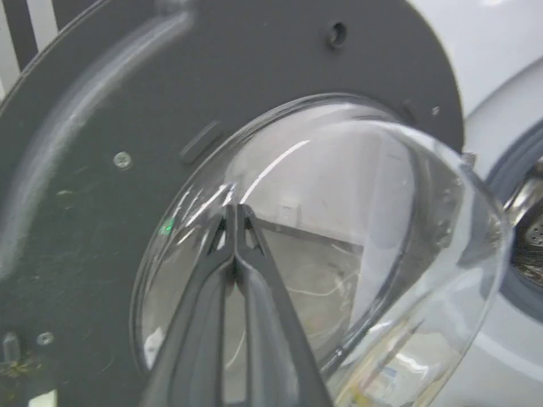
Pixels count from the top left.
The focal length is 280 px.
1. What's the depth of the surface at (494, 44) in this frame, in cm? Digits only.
31.5
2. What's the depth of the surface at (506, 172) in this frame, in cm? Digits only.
36.7
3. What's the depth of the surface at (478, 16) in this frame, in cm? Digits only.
31.3
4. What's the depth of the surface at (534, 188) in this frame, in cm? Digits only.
36.1
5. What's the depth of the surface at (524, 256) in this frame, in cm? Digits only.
39.9
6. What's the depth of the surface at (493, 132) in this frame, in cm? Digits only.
35.8
